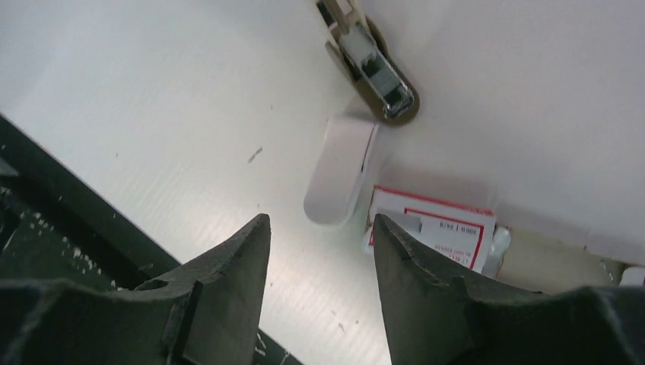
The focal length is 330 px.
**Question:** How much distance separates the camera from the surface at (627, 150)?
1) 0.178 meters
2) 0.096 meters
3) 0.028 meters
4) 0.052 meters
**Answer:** 1)

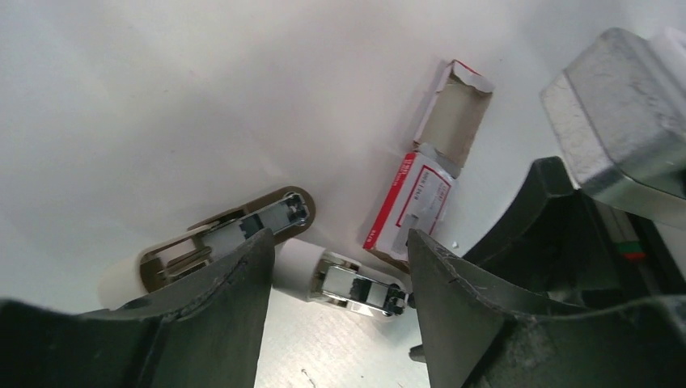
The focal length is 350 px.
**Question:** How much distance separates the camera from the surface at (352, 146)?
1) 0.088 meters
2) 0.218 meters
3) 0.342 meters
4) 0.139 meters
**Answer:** 2)

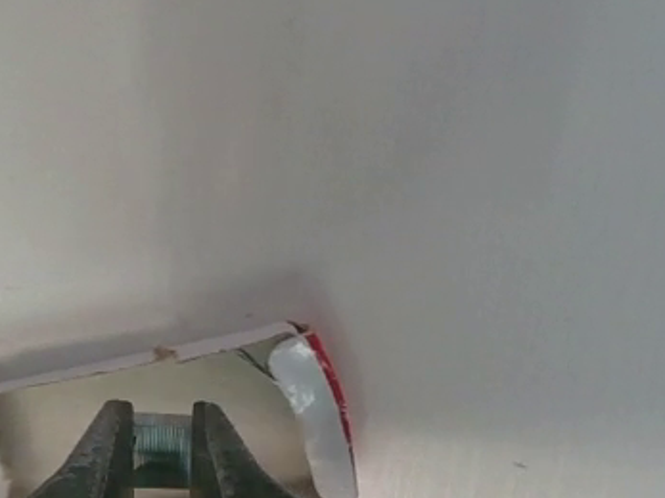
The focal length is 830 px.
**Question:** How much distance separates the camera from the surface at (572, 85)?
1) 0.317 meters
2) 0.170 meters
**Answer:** 2)

